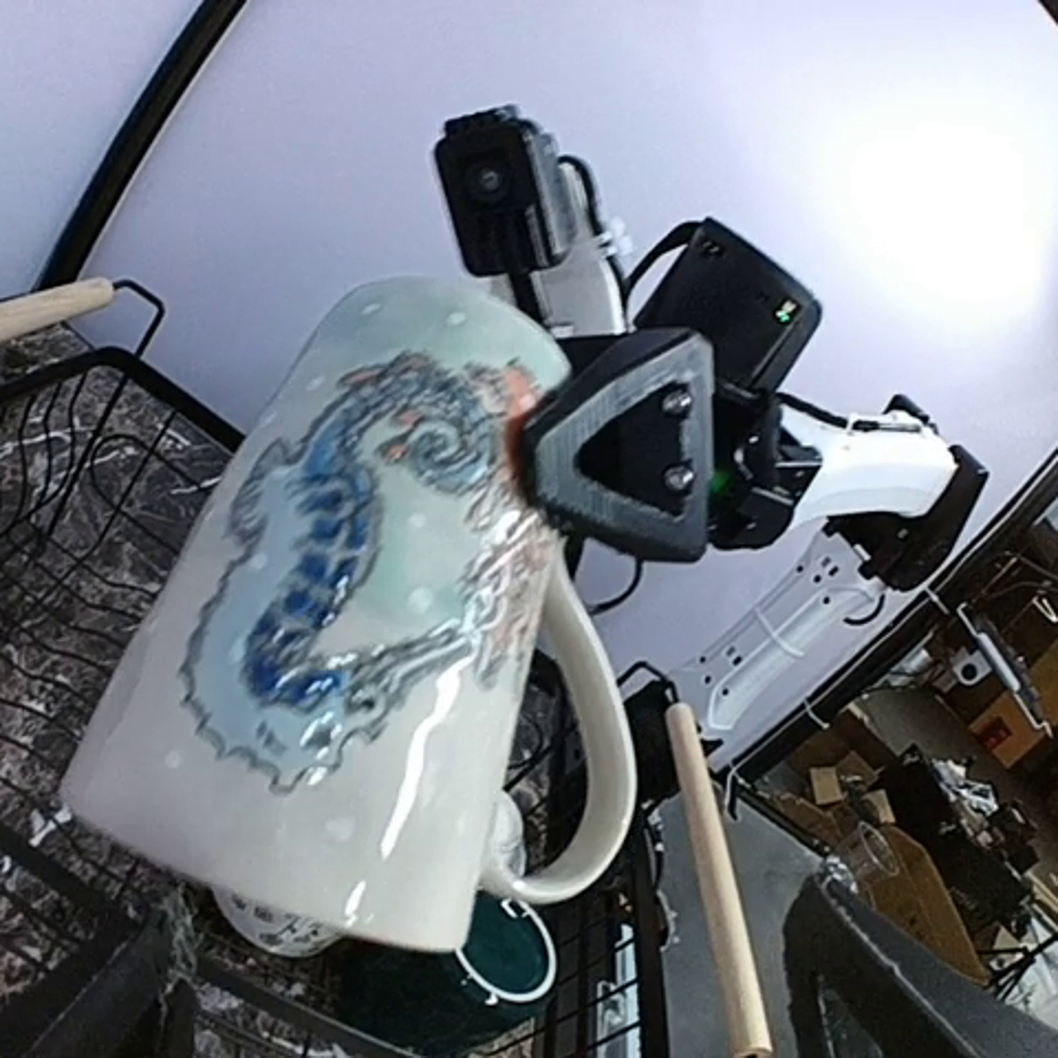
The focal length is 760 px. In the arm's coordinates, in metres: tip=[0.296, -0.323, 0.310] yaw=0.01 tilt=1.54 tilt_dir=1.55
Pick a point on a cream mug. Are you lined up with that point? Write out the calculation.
Cream mug: pixel (300, 737)
Where the gripper would land if lowered straight down: below the image
Gap right in the image ≈ -0.028 m
Gap up in the image ≈ 0.036 m
Image right, in the arm's axes = (cos(yaw), sin(yaw)) = (cos(0.01), sin(0.01)) = (1.000, 0.010)
Image up, in the arm's axes = (-sin(yaw), cos(yaw)) = (-0.010, 1.000)
Move = gap right · image right + gap up · image up = -0.028 · (1.000, 0.010) + 0.036 · (-0.010, 1.000) = (-0.028, 0.036) m
Goal = tip + move = (0.296, -0.323) + (-0.028, 0.036) = (0.268, -0.287) m
Distance to move = √((-0.028)² + 0.036²) = 0.046 m
Lined up (within 0.02 m)? 0.046 ≥ 0.02, so no
